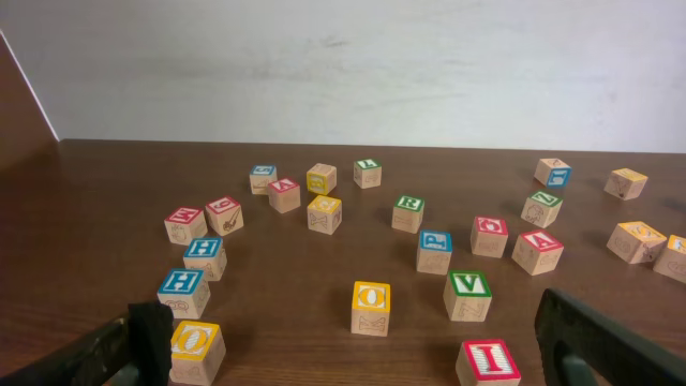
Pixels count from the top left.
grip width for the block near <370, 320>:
0.03 metres
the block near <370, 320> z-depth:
0.28 metres
